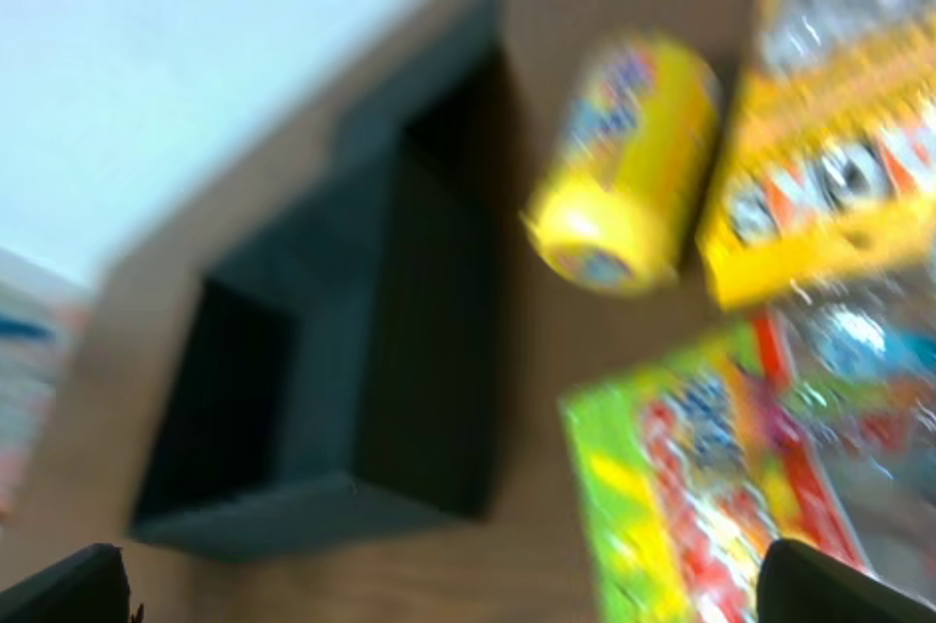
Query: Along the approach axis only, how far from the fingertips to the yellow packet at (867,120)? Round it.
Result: ~5 inches
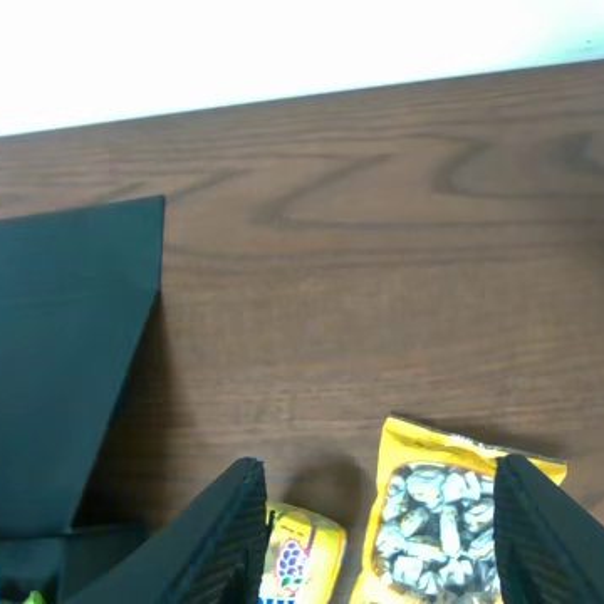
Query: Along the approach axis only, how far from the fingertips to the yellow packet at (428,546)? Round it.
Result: ~6 inches
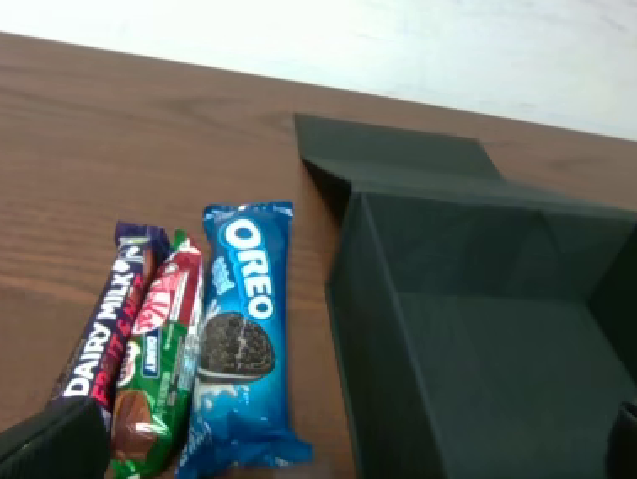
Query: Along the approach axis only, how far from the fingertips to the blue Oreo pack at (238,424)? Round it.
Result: ~4 inches
